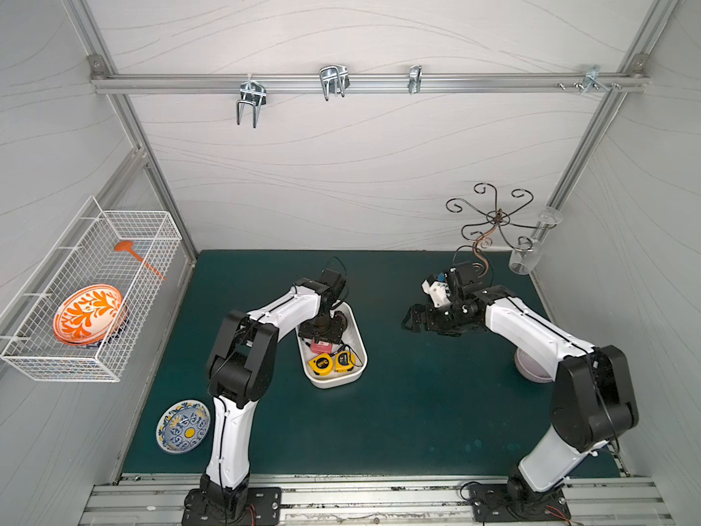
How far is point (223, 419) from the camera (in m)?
0.585
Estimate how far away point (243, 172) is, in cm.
102.5
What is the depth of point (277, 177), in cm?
105.3
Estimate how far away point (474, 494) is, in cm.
75.8
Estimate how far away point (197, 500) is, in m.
0.748
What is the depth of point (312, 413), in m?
0.898
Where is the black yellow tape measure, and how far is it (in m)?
(344, 360), 0.943 m
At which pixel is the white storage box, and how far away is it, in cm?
(352, 338), 100.7 cm
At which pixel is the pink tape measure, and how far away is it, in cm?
(318, 346), 97.4 cm
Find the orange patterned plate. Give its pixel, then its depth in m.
(91, 315), 0.650 m
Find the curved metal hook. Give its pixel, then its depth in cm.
(334, 79), 78.5 cm
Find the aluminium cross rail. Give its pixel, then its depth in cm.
(103, 82), 77.5 cm
